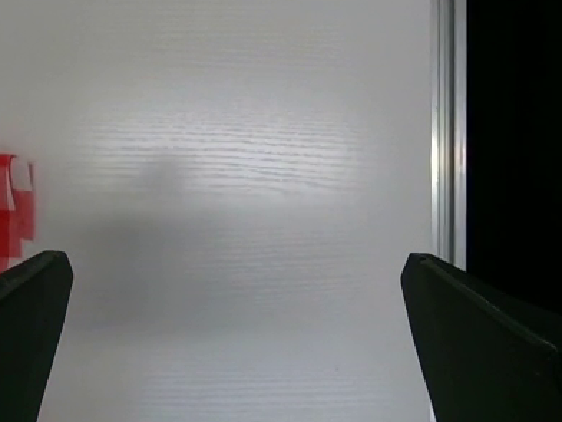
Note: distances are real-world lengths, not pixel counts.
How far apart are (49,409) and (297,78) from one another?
280mm

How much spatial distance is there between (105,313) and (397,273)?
20.6 cm

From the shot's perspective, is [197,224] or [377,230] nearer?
[197,224]

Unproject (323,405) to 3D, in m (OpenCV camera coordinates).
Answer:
(0.030, 0.138, 0.411)

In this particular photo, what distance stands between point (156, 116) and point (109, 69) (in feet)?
0.14

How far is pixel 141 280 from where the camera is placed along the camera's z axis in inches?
14.87

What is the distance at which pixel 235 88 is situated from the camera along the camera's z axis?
1.244 feet

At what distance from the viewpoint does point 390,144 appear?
1.327 ft

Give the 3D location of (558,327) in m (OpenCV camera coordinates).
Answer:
(0.044, 0.019, 0.094)

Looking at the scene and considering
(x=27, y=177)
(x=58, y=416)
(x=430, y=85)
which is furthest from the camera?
(x=430, y=85)

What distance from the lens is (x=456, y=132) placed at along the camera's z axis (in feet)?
1.39

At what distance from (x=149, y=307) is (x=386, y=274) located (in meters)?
0.17

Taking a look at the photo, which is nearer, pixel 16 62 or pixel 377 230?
pixel 16 62

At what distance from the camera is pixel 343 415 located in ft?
1.36

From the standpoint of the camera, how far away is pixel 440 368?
0.12 metres

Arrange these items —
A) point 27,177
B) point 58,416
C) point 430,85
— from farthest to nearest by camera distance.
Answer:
point 430,85 → point 58,416 → point 27,177

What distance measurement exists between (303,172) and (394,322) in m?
0.13

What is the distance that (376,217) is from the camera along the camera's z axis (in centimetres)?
40.7

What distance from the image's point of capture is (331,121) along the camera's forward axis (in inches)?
15.53

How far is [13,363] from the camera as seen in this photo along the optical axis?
114 mm

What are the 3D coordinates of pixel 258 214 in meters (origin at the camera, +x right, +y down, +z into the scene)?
(-0.016, 0.002, 0.390)

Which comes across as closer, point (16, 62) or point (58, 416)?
point (16, 62)
